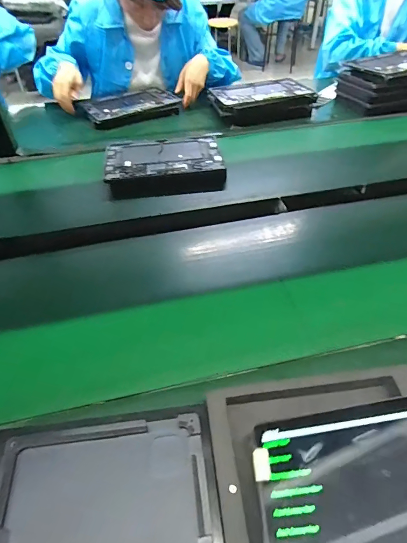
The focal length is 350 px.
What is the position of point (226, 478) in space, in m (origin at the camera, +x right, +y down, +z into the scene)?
(0.021, 0.189, 0.321)

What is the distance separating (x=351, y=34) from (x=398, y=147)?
1.642ft

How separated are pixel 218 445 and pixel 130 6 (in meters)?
1.097

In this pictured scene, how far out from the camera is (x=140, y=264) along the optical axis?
71.9 centimetres

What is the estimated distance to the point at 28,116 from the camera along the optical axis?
123.9 centimetres

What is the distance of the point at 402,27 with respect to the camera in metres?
1.350

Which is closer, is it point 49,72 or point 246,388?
point 246,388

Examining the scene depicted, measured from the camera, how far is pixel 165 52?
1112mm

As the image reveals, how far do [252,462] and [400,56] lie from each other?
1180 mm

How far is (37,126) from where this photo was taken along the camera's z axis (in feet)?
4.158

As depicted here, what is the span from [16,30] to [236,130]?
0.806 meters

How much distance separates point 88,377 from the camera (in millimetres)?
463

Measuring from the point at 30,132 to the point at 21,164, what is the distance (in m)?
0.487

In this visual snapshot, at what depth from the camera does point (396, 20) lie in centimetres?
133.2

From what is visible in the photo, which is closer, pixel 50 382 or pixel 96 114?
pixel 50 382

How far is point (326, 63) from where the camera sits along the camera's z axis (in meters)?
1.275

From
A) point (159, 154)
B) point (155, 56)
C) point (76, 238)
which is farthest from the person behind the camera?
point (155, 56)

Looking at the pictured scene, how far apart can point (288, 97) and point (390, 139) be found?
1.170ft

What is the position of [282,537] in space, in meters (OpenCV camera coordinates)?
(0.062, 0.210, 0.277)

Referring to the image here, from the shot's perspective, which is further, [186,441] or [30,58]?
[30,58]

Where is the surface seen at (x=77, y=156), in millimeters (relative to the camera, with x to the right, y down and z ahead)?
(-331, -302, 924)

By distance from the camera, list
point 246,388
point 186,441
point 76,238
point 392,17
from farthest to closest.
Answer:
1. point 392,17
2. point 76,238
3. point 246,388
4. point 186,441

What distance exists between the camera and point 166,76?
1147mm
